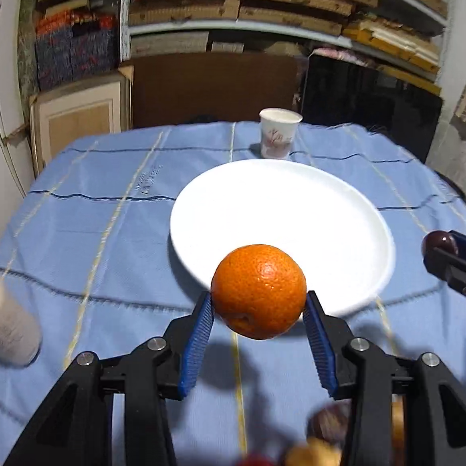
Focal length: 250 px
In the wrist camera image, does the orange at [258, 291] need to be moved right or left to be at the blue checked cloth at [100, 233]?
left

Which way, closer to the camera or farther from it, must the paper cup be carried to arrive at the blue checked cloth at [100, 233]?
closer

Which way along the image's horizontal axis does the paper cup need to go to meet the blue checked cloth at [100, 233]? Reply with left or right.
left

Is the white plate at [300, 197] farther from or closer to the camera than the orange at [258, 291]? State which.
farther

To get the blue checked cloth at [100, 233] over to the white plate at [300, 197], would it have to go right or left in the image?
right

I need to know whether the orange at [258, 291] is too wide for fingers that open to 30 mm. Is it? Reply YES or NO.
YES

